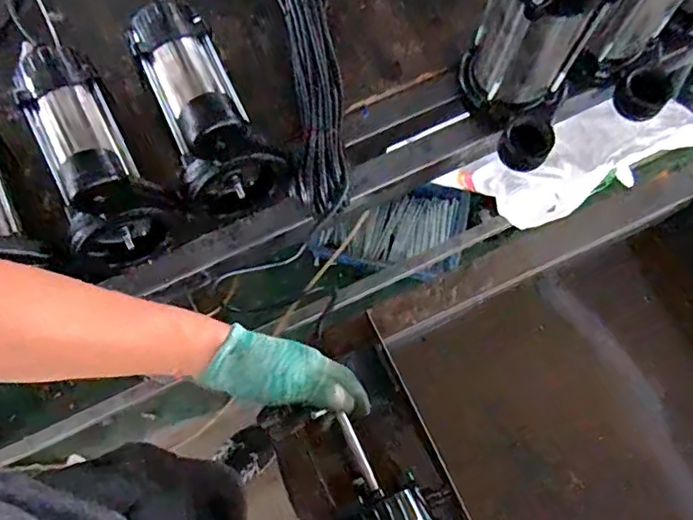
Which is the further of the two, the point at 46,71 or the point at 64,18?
the point at 64,18

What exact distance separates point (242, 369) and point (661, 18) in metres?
0.581

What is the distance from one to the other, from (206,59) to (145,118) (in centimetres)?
10.1

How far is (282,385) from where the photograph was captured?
18.17 inches

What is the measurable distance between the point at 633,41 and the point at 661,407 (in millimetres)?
439

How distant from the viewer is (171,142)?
0.696m

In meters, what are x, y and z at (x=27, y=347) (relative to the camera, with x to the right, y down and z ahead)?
(-0.233, 0.064, 0.399)

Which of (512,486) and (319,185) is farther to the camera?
(512,486)

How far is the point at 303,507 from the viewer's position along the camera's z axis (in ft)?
2.014

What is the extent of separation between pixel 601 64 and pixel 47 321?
25.04 inches

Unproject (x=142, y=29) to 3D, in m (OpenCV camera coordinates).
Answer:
(-0.226, -0.251, 0.642)

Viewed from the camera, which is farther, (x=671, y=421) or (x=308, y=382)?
(x=671, y=421)

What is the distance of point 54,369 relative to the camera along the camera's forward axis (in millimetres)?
423

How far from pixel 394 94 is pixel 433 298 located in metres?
0.257

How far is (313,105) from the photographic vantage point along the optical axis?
2.136 ft

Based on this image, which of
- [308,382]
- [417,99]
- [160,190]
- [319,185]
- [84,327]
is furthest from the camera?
[417,99]

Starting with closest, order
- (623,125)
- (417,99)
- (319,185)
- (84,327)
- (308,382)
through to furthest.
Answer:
(84,327)
(308,382)
(319,185)
(417,99)
(623,125)

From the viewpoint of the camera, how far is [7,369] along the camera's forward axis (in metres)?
0.406

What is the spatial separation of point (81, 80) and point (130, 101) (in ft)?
0.195

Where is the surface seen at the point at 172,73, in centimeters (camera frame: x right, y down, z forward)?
(-19.2, -20.1, 63.6)

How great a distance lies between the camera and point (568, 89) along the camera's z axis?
0.699 meters

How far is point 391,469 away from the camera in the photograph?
0.582 m

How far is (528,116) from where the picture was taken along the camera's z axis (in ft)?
2.194
